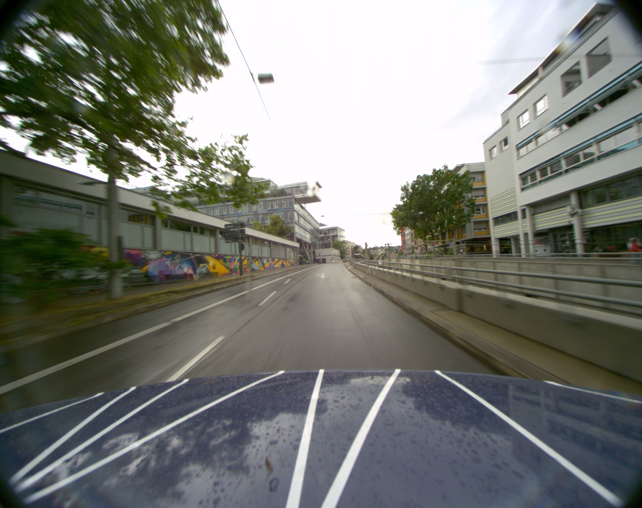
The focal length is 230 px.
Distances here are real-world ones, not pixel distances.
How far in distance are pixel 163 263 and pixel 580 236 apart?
34.1 meters

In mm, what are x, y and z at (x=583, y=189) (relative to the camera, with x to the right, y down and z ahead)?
(22891, -5803, 19717)

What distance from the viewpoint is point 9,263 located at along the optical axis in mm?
5299

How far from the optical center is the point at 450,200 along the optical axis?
4085 cm

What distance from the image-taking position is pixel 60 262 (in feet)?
17.4

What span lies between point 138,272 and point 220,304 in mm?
8885

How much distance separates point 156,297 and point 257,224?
4611 cm

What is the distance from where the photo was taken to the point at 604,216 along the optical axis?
18283mm

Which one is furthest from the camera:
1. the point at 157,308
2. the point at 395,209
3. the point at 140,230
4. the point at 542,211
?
the point at 395,209

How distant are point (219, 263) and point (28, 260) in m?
16.4

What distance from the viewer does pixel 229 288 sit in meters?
12.8

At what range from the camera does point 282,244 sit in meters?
38.3

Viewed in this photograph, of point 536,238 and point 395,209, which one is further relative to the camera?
point 395,209

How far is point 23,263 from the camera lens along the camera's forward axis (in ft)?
18.9

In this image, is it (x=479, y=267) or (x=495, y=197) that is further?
(x=495, y=197)

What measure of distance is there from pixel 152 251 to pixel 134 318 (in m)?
9.83

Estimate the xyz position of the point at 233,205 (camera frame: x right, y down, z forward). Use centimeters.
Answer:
(-428, -244, 1085)

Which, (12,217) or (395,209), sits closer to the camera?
(12,217)

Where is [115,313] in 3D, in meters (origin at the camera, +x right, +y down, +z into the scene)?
(-6.26, 1.72, 6.83)

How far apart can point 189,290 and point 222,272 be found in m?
11.7

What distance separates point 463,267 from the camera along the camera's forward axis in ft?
62.0

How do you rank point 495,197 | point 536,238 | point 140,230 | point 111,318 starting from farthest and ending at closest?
point 495,197, point 536,238, point 140,230, point 111,318

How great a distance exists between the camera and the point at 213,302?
884cm
